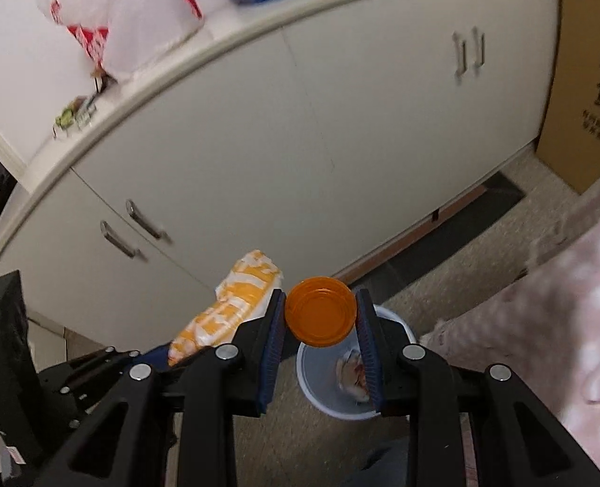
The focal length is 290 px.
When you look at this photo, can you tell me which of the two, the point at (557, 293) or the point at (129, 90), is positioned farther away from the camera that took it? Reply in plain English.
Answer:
Comparing how far the point at (557, 293) and the point at (129, 90) are from the camera, the farther is the point at (129, 90).
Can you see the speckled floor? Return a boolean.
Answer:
true
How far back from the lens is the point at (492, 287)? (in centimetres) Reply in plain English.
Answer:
Measured from the camera, the point at (492, 287) is 72.5 cm away.
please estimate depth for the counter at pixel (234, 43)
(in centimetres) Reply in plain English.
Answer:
The counter at pixel (234, 43) sits 31.8 cm from the camera.
